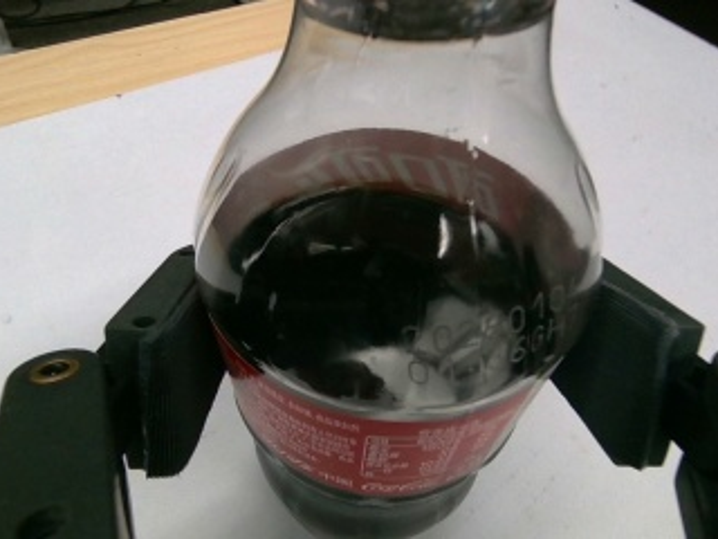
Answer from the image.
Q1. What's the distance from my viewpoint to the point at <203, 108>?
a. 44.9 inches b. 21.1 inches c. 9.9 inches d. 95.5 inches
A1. c

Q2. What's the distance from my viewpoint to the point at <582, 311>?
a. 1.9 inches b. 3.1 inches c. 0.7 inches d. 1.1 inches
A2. b

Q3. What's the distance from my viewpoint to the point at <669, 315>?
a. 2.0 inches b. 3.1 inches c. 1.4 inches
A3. b

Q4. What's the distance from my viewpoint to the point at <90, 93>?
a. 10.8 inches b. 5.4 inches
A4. a

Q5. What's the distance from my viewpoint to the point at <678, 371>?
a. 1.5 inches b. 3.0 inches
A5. b

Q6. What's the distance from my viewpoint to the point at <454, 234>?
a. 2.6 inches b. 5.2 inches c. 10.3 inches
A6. a

